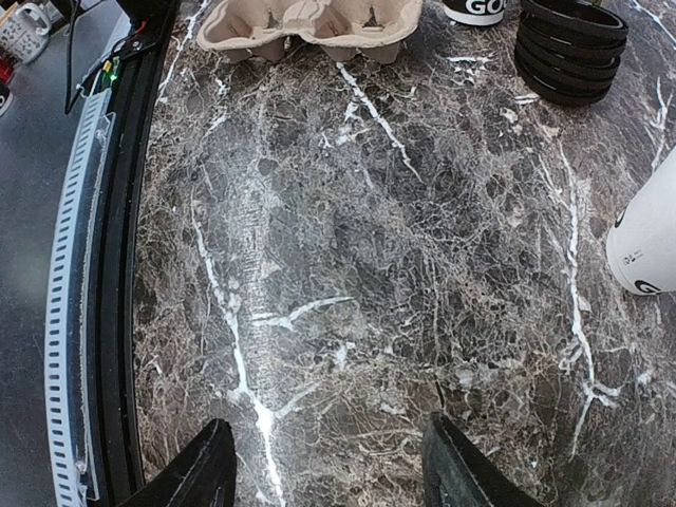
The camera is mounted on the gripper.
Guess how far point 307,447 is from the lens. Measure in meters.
0.211 m.
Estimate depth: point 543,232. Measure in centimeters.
22.0 cm.
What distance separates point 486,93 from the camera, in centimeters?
26.1 cm.
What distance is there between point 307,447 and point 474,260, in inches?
6.4 in.
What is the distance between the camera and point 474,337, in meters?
0.211 m.
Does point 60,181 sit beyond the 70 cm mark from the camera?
Nope.
